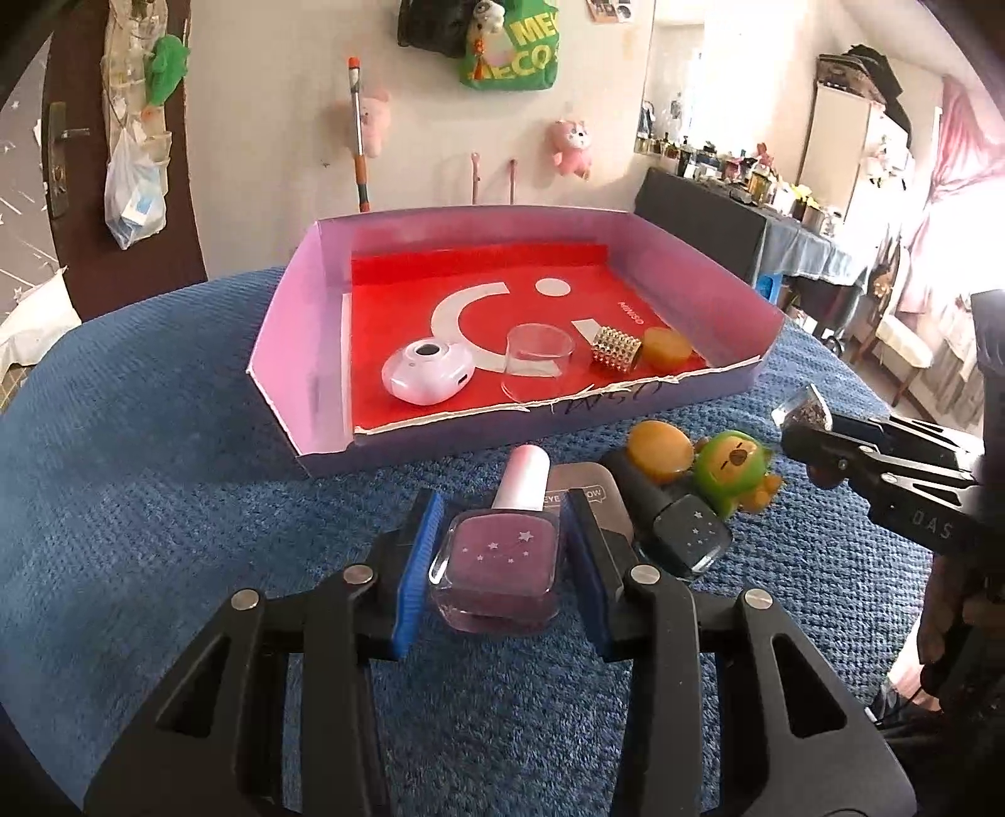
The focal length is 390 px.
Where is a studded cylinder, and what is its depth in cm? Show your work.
Location: (617, 349)
Endpoints: (592, 340), (636, 357)
Size in the image = √((636 - 592)² + (357 - 340)²) = 47 px
Actual size ≈ 3.1 cm
Distance = focal length · actual size / size in the image = 390 · 3.1 / 47 = 25.7 cm
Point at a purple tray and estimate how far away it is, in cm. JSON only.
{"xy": [296, 352], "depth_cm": 19.0}
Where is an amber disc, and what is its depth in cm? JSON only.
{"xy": [669, 347], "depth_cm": 25.1}
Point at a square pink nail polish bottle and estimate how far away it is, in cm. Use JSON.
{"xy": [497, 566], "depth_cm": 9.1}
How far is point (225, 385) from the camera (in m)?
0.214
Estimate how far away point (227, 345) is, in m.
0.248
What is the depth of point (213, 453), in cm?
17.3
